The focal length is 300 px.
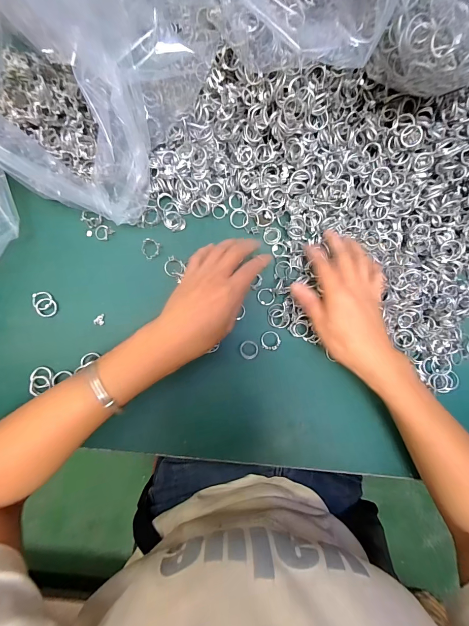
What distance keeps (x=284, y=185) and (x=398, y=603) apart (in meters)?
0.38

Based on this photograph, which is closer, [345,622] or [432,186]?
[345,622]

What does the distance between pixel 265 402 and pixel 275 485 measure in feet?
0.54

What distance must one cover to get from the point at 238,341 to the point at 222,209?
0.16m

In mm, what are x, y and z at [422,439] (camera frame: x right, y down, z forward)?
(175, 118, 282)

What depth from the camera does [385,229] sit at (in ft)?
1.23

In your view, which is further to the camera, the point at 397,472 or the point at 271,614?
the point at 397,472

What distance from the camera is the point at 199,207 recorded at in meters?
0.36

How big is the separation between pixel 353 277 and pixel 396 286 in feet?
0.24

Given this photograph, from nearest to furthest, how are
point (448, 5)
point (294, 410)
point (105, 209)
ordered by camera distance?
point (448, 5)
point (105, 209)
point (294, 410)

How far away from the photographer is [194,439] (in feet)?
1.10

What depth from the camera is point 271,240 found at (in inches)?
14.41

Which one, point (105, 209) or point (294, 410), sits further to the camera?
point (294, 410)

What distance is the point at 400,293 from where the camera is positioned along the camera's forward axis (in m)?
0.35

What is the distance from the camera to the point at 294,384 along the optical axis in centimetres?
35.0

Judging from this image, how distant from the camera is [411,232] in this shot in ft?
1.18

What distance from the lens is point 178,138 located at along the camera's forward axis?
1.155 feet

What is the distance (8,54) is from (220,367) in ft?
1.23

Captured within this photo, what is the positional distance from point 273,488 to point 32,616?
29.3 centimetres

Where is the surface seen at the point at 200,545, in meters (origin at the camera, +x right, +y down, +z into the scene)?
(-0.027, 0.189, 0.247)

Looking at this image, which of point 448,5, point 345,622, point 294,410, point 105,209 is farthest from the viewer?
point 294,410

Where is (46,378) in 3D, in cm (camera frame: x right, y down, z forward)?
(-20.2, 7.0, 32.6)

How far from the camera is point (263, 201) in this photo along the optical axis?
0.36 meters
